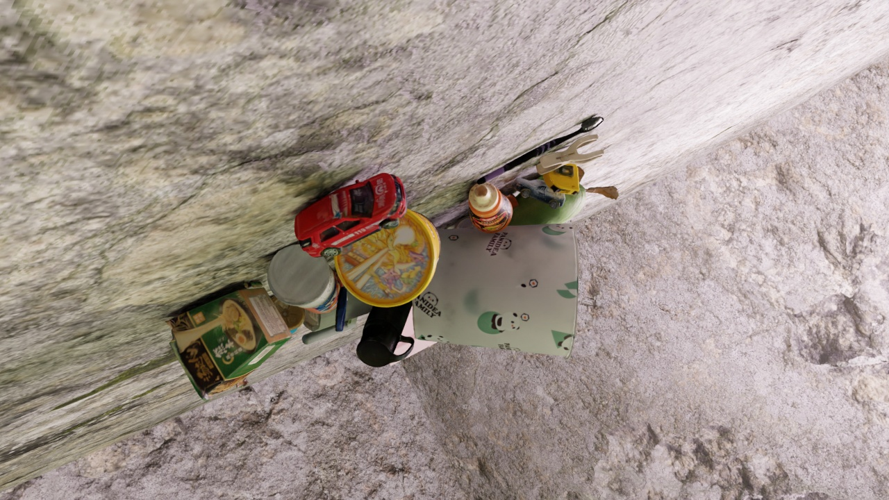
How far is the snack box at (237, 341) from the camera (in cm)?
81.6
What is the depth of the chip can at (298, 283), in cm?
83.1
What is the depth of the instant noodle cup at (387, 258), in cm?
77.3
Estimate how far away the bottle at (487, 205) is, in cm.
93.9
